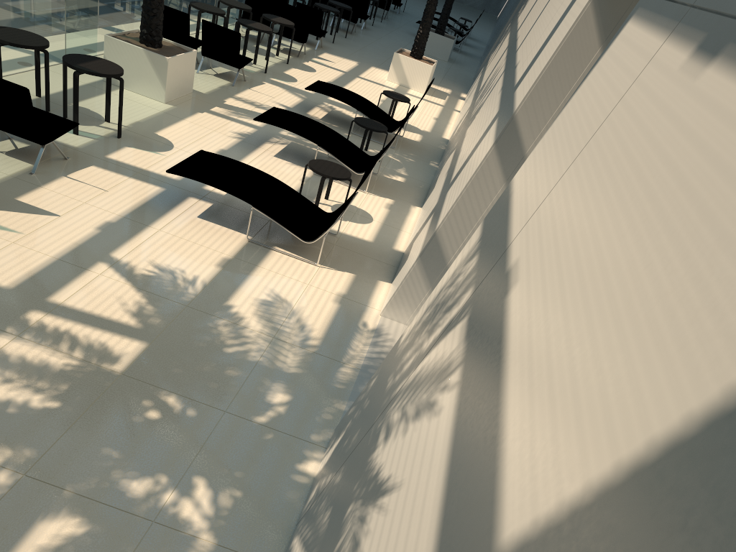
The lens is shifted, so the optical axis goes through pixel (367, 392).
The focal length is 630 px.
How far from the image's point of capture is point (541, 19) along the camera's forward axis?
763 cm

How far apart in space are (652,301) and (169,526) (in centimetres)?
320

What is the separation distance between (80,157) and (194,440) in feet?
15.5

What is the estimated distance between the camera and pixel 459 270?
352 centimetres

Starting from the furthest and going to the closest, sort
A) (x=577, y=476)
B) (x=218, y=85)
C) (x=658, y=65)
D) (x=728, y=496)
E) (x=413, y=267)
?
(x=218, y=85) > (x=413, y=267) > (x=658, y=65) > (x=577, y=476) > (x=728, y=496)

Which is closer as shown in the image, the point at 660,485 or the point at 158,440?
the point at 660,485

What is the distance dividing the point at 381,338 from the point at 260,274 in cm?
143

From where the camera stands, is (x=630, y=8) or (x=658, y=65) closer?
(x=658, y=65)

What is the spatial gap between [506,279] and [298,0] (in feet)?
65.0

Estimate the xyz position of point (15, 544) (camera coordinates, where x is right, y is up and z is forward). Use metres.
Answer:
(-1.91, -0.82, 3.39)

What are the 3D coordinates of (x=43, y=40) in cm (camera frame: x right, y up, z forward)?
(-399, 433, 770)

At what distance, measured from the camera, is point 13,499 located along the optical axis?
360 centimetres

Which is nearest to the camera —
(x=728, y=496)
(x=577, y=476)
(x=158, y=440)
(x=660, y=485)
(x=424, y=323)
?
(x=728, y=496)

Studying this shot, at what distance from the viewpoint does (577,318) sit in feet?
5.22

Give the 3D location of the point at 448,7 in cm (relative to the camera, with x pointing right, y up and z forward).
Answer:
(254, 1210, 1969)

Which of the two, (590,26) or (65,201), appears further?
(65,201)

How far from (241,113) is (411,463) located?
9499mm

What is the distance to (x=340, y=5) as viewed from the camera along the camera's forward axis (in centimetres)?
1773

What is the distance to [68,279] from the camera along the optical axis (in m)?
5.38

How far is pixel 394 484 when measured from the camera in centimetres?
236

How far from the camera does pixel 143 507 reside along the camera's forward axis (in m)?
3.81

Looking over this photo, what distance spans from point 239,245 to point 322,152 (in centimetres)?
390

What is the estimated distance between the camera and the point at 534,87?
5.00 m
